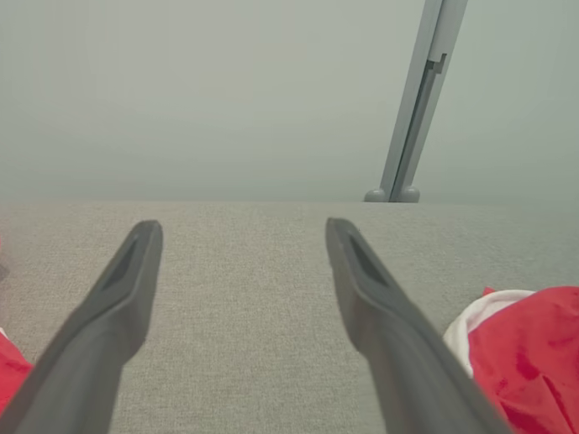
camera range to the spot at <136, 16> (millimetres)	597
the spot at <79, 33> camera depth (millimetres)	593
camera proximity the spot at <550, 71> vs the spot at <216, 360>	spot at <216, 360>
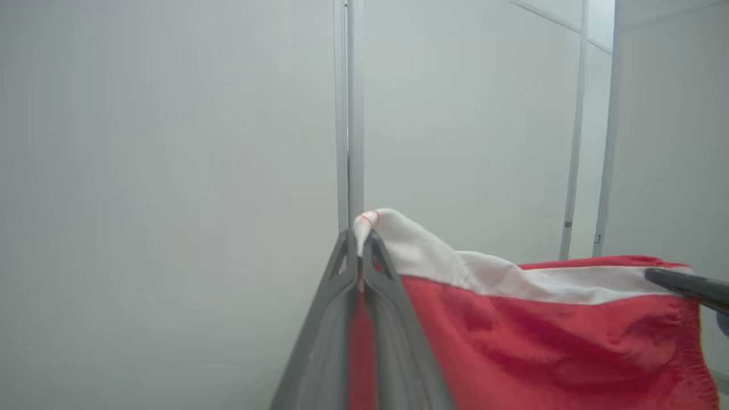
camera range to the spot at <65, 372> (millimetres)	455
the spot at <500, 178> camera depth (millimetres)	931
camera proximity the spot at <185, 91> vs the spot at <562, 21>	spot at <185, 91>
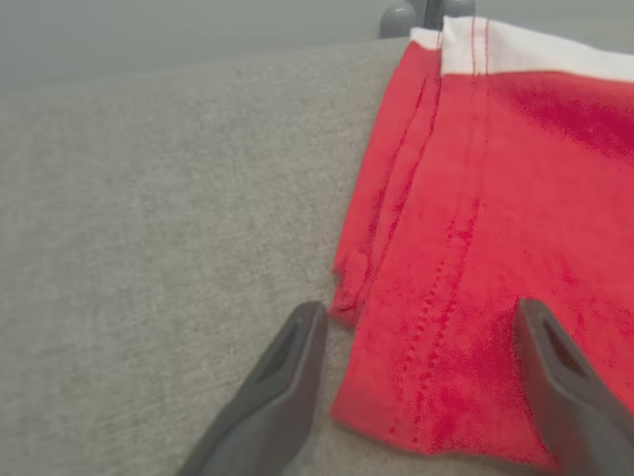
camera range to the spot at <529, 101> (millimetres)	151
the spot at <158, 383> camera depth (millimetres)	107
